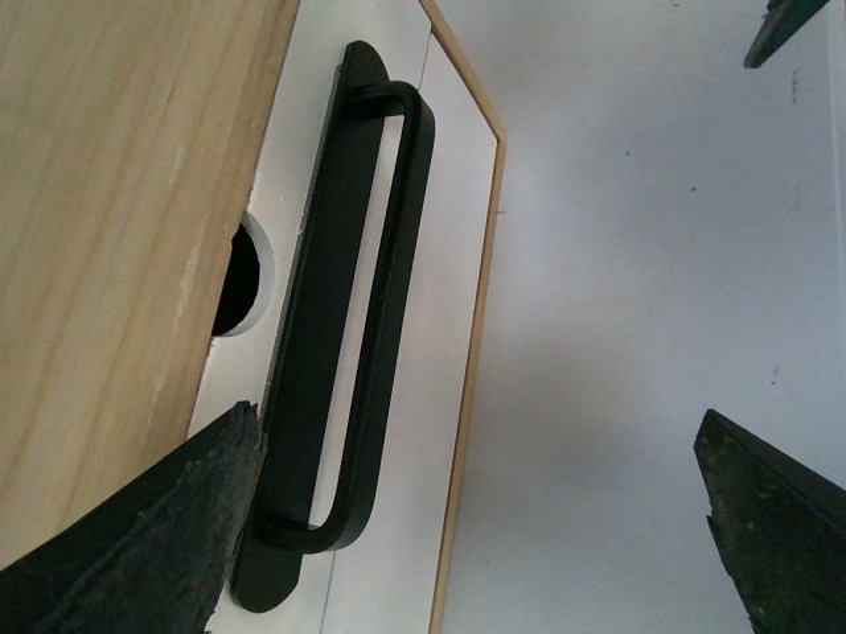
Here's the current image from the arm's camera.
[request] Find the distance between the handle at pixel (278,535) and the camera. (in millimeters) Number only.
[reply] 158
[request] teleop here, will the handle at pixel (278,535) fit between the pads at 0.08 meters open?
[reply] Yep
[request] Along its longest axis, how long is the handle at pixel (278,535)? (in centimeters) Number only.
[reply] 17.9
